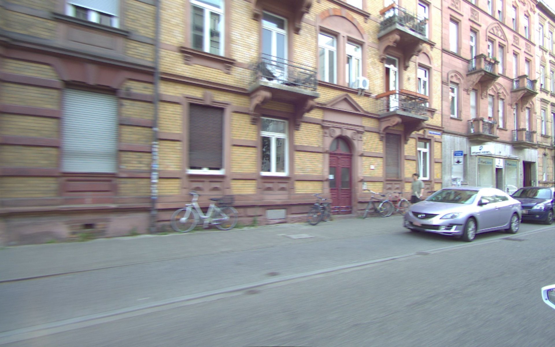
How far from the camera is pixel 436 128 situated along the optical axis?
15.6 meters

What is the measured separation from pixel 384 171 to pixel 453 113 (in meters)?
7.19

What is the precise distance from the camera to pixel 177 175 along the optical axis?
840 cm

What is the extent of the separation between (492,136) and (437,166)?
5240mm

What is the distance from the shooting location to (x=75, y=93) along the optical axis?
7.39 meters

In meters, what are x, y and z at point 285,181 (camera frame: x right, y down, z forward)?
(0.21, 0.22, 10.48)

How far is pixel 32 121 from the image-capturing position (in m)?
6.71

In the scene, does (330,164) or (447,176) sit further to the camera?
(447,176)

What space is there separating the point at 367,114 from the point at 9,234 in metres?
12.4

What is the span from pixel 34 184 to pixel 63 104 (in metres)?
2.02

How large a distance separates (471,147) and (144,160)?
17762 millimetres

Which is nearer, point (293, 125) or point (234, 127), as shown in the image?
point (234, 127)

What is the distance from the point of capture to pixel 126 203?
24.9 feet

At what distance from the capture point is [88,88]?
7449 mm

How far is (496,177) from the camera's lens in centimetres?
1955

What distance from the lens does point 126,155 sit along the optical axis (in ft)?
25.4

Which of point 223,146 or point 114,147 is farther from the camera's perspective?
point 223,146

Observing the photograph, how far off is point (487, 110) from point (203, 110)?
63.6 feet

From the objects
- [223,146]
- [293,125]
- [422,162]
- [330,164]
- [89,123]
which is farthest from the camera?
[422,162]

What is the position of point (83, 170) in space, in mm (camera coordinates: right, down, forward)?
(-5119, -137, 7426)

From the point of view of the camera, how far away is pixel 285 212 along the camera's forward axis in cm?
1034

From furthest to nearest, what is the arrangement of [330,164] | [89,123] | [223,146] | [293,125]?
[330,164] > [293,125] > [223,146] > [89,123]

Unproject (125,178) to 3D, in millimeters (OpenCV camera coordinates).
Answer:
(-4190, 78, 7722)
